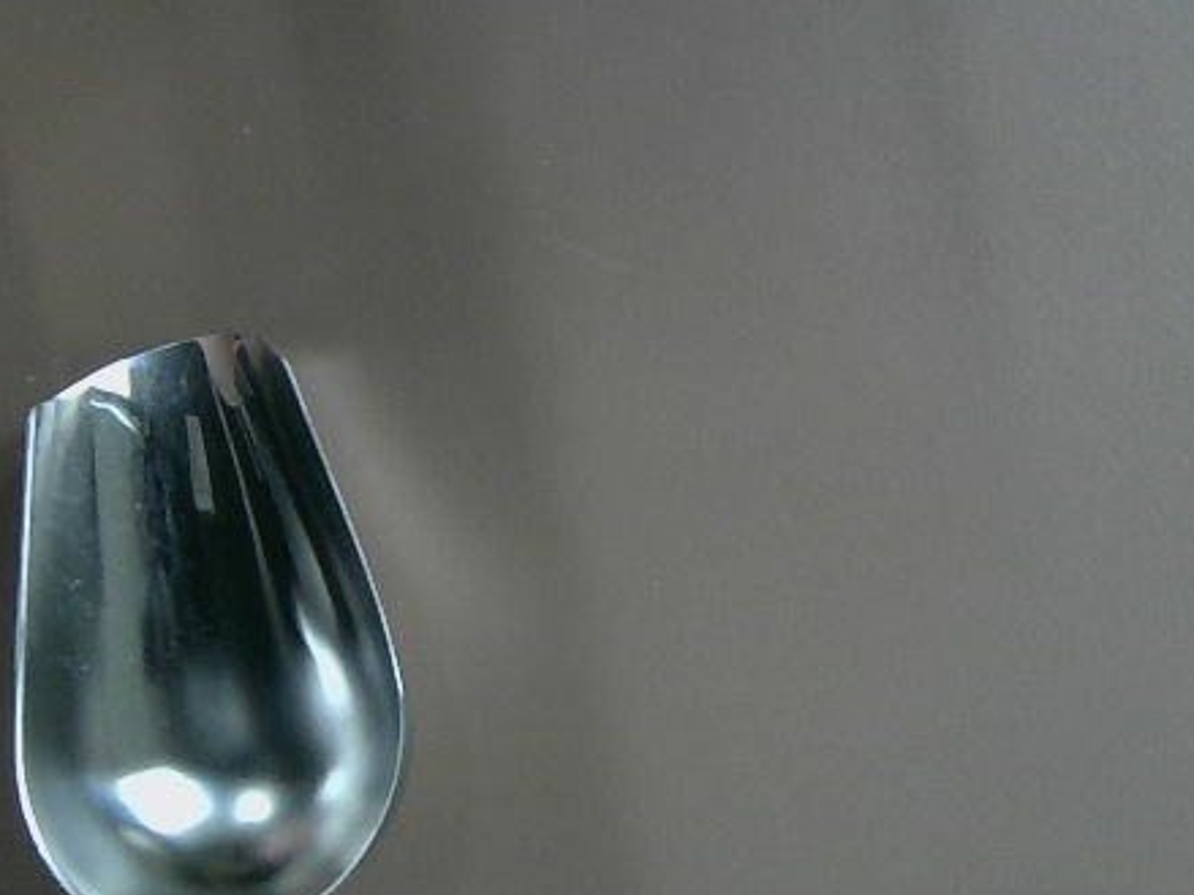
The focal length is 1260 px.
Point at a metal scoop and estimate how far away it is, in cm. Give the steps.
Pixel: (213, 724)
Edges: (17, 708), (403, 708)
Size in pixels = 403 − 17 = 386 px
Actual size ≈ 9.7 cm
Distance = focal length × actual size / size in pixels = 1260 × 9.7 / 386 = 31.7 cm
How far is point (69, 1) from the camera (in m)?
0.333
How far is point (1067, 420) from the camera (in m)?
0.326
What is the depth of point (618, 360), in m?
0.331
